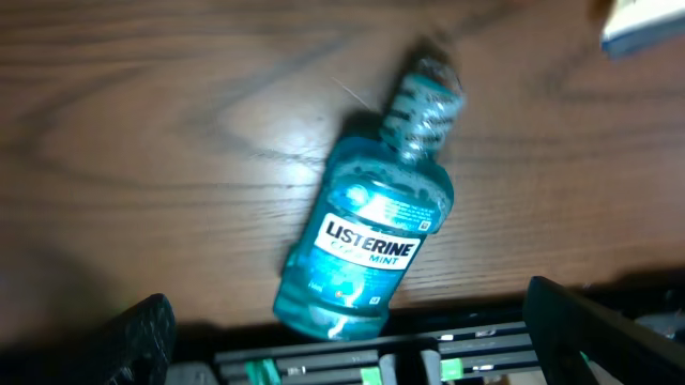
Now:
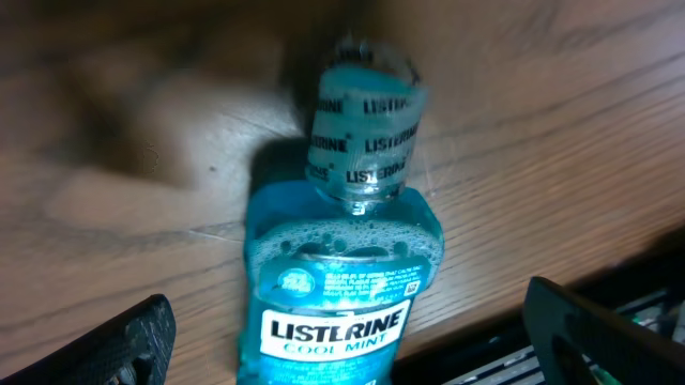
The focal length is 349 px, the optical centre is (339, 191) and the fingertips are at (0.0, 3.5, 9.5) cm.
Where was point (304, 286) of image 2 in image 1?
[359, 198]
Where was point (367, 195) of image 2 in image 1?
[414, 150]
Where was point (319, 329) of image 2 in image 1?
[358, 236]
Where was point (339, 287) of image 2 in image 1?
[381, 205]
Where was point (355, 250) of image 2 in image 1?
[397, 184]
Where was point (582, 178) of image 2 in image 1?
[568, 202]
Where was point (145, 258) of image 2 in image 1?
[257, 165]
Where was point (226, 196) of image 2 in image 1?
[322, 139]
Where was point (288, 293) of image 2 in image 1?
[348, 201]
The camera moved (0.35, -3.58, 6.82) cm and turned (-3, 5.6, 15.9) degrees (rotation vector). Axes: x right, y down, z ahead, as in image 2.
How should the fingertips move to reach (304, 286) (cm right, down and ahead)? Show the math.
Match in image 1: (359, 198)
Lens distortion: small
With the camera's turn undone = (359, 198) rotated by (3, -5.6, -15.9) degrees = (324, 179)
Disparity in y = 179 - 286 = -107 px
Pixels from centre = 179 - 191 = -12 px
Depth = (focal length * move down - pixels from centre * move ahead) / disparity = (349 * (-3.58) - (-12) * 6.82) / (-107) = (-1249.42 - (-81.84)) / (-107) = -1167.58 / (-107) = 10.9 cm
Right of the camera = (x - centre x) * depth / focal length = (304 - 339) * 10.9 / 349 = -1.1 cm
Down from the camera = (y - centre y) * depth / focal length = (286 - 191) * 10.9 / 349 = 3.0 cm
Offset = (right, down, depth) - fingertips = (-1.1, 3.0, 10.9) - (0.0, 3.5, 9.5) = (-1.1, -0.5, 1.4) cm
If I closed now, would that point be between the fingertips? maybe
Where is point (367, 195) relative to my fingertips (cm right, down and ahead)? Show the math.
Match in image 1: (414, 150)
Lens distortion: small
With the camera's turn undone = (414, 150) rotated by (3, -5.6, -15.9) degrees = (363, 118)
Disparity in y = 118 - 195 = -77 px
Pixels from centre = 118 - 191 = -73 px
Depth = (focal length * move down - pixels from centre * move ahead) / disparity = (349 * (-3.58) - (-73) * 6.82) / (-77) = (-1249.42 - (-497.86)) / (-77) = -751.56 / (-77) = 9.8 cm
Right of the camera = (x - centre x) * depth / focal length = (367 - 339) * 9.8 / 349 = 0.8 cm
Down from the camera = (y - centre y) * depth / focal length = (195 - 191) * 9.8 / 349 = 0.1 cm
Offset = (right, down, depth) - fingertips = (0.8, 0.1, 9.8) - (0.0, 3.5, 9.5) = (0.8, -3.4, 0.3) cm
If I closed now, would that point be between the fingertips? no
